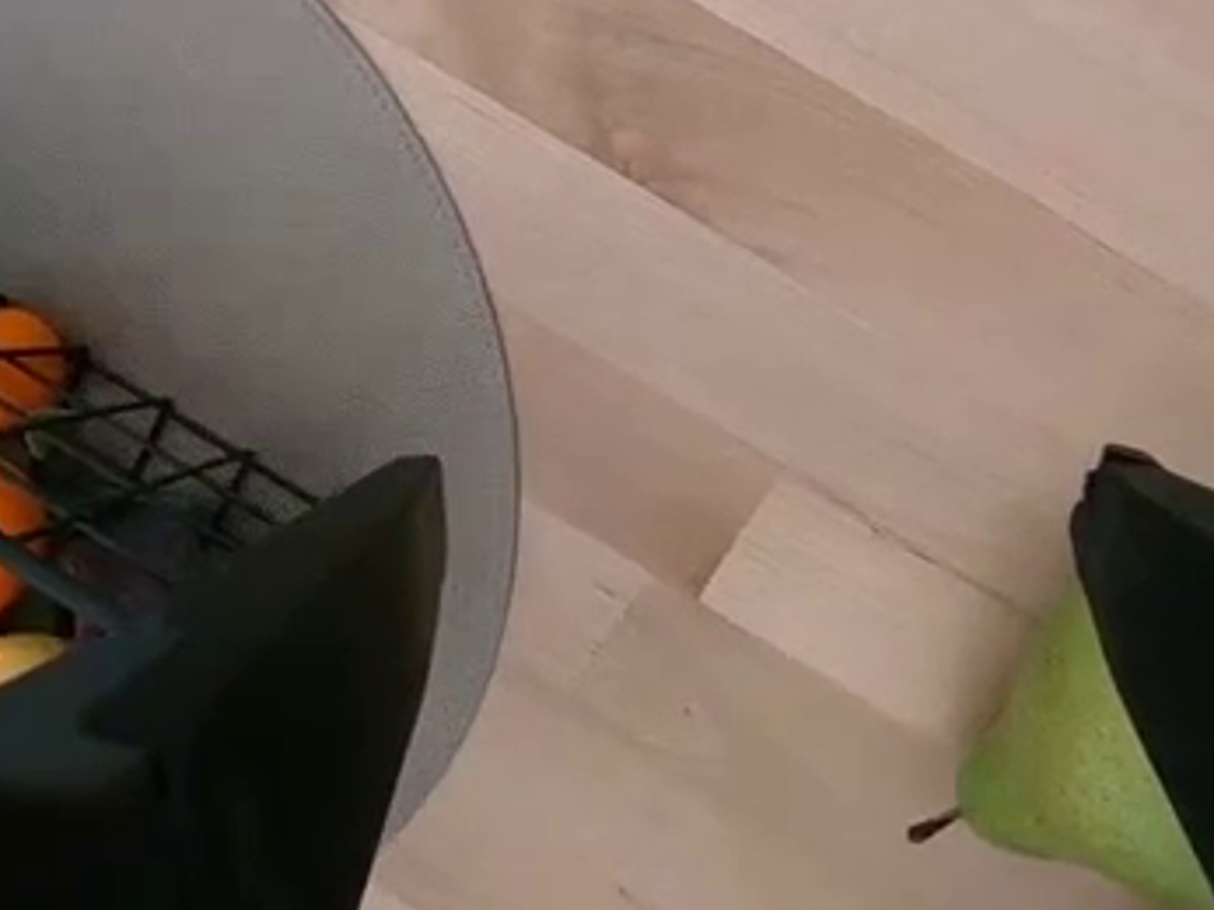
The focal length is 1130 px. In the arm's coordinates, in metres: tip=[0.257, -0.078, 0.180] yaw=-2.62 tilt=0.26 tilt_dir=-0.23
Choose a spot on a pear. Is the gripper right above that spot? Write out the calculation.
Pear: at (1075, 757)
Spot straight below the gripper: (865, 245)
Error right in the image ≈ 0.052 m
Error up in the image ≈ -0.106 m
Image right, in the arm's axes = (cos(yaw), sin(yaw)) = (cos(-2.62), sin(-2.62)) = (-0.867, -0.498)
Image up, in the arm's axes = (-sin(yaw), cos(yaw)) = (0.498, -0.867)
Move = error right * image right + error up * image up = 0.052 * (-0.867, -0.498) + (-0.106) * (0.498, -0.867) = (-0.098, 0.066) m
New position = tip + move = (0.257, -0.078) + (-0.098, 0.066) = (0.159, -0.012) m
Distance to move = sqrt((-0.098)^2 + 0.066^2) = 0.118 m
Lined up (within 0.02 m)? 0.118 >= 0.02, so no
